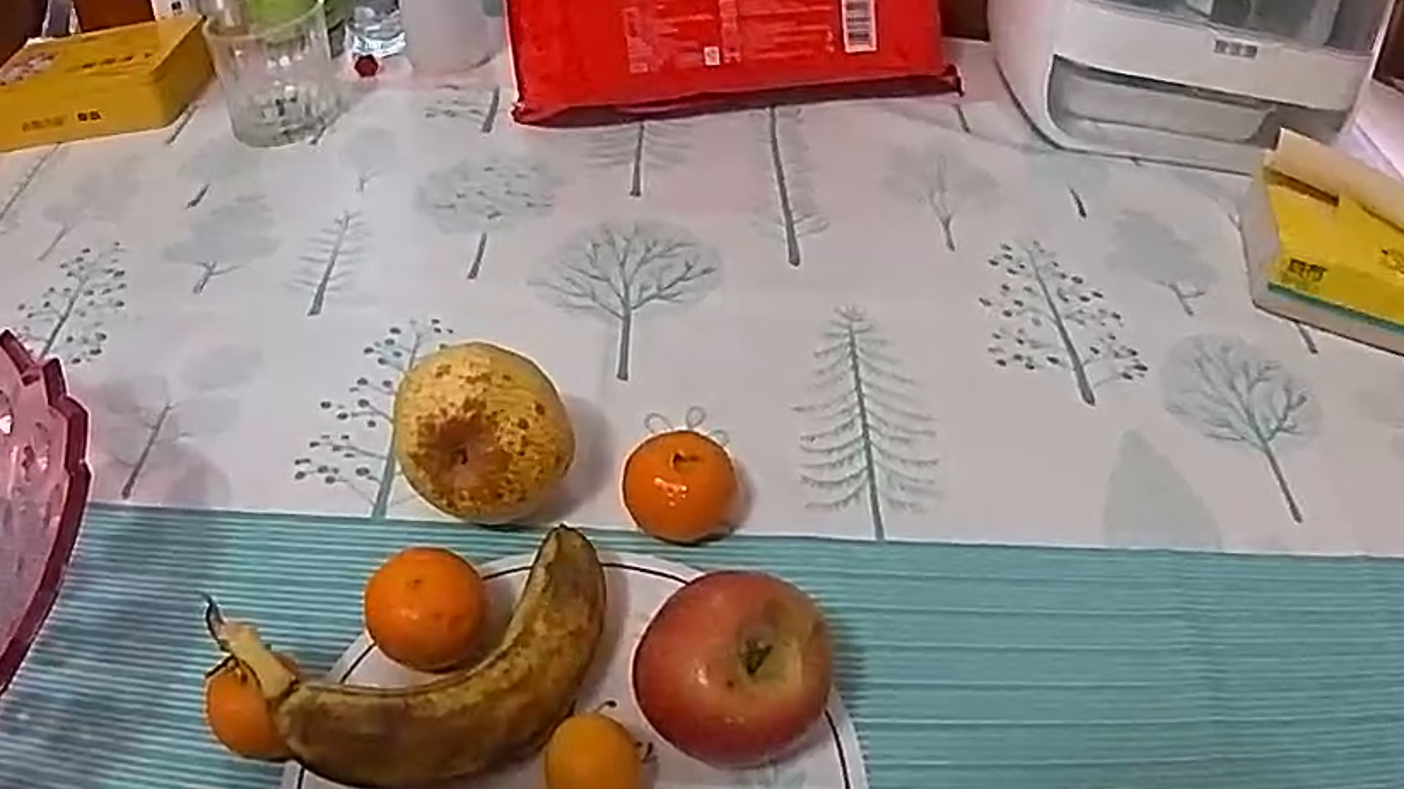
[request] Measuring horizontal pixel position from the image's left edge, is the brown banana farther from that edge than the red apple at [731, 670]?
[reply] no
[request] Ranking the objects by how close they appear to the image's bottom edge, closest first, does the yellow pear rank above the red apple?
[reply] no
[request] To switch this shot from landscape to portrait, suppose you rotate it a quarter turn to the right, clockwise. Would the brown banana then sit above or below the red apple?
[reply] above
